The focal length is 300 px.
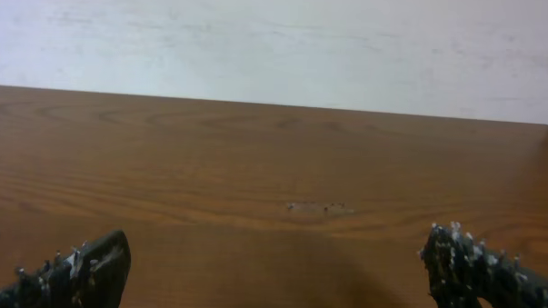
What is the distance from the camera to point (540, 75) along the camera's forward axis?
22.43 inches

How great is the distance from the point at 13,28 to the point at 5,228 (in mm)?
466

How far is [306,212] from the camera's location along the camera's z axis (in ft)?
1.147

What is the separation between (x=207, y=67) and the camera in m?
0.582

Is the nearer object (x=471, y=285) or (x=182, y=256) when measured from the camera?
(x=471, y=285)

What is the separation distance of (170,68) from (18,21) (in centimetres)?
29.3

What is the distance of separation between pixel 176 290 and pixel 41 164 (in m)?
0.292

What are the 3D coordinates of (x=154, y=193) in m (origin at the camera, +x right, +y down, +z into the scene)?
(-0.148, 0.048, 0.362)

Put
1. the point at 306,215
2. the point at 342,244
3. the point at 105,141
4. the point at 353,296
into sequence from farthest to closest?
1. the point at 105,141
2. the point at 306,215
3. the point at 342,244
4. the point at 353,296

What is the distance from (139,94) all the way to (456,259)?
0.650 metres

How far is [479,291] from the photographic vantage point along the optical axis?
2.84 inches

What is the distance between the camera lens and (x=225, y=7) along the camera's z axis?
20.70 inches

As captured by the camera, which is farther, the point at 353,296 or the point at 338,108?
the point at 338,108

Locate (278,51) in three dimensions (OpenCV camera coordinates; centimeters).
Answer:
(0.9, -19.6, 56.1)

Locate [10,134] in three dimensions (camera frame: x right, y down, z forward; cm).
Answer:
(-41.7, -3.0, 45.7)

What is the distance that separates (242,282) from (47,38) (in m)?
0.612

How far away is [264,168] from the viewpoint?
0.421 metres

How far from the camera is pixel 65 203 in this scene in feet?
1.109

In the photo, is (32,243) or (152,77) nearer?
(32,243)

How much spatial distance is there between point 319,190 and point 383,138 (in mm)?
201

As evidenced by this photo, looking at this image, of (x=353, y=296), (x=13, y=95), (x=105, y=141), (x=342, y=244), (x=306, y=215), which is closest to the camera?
(x=353, y=296)

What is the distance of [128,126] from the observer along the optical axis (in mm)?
499

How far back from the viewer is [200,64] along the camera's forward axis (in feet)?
1.898
